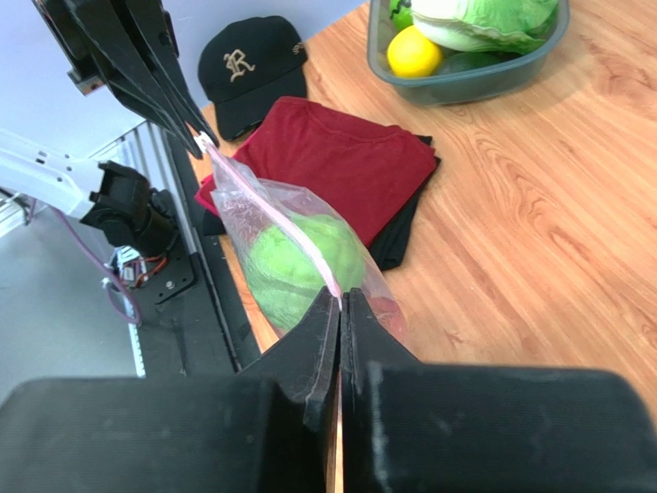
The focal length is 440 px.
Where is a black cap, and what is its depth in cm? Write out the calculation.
Position in the image: (252, 59)
Endpoints: (205, 91), (305, 54)
Span in pixels = sqrt((305 - 205)^2 + (91 - 54)^2) = 107 px
True span ≈ 18.3 cm
Distance = focal length * true span / span in pixels = 440 * 18.3 / 107 = 75.3 cm
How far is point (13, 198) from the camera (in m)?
0.821
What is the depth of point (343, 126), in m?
0.617
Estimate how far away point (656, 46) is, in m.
0.544
